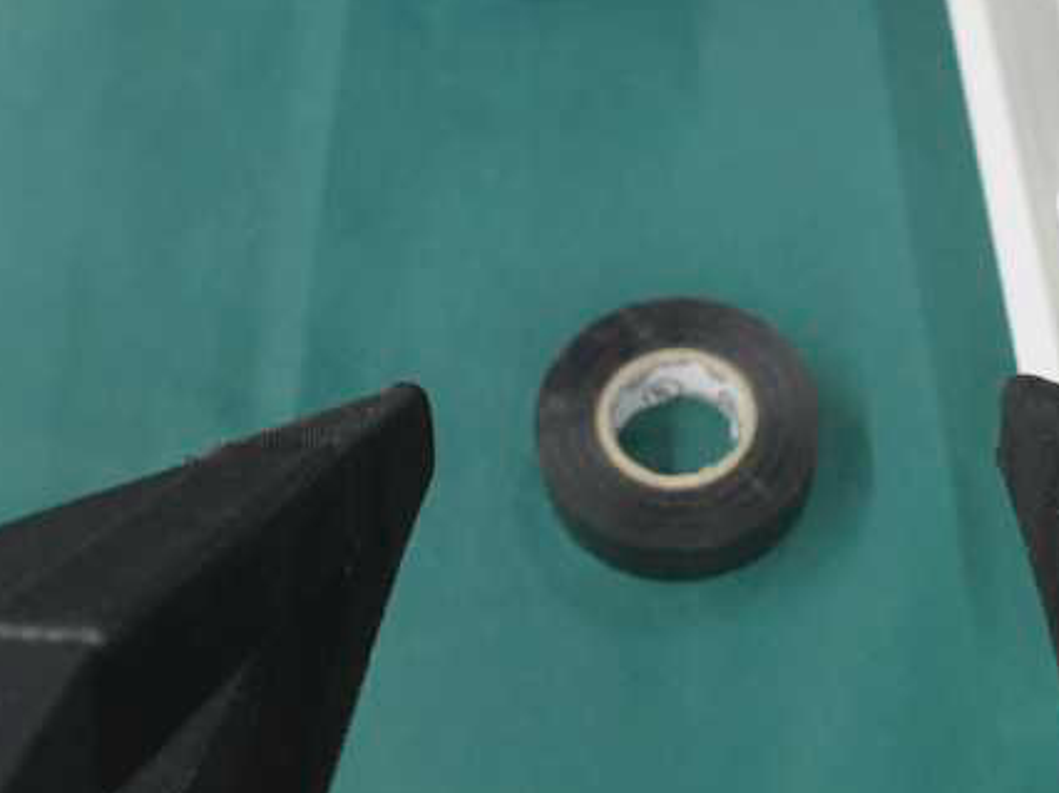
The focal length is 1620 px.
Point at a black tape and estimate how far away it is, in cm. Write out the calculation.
Position in the image: (664, 533)
Opposite edges: (538, 438), (816, 438)
Span in pixels = 816 - 538 = 278 px
Physical span ~ 6.5 cm
Distance = focal length * physical span / span in pixels = 1620 * 6.5 / 278 = 37.9 cm
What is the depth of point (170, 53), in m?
0.460
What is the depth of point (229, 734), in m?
0.124
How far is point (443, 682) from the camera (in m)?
0.361
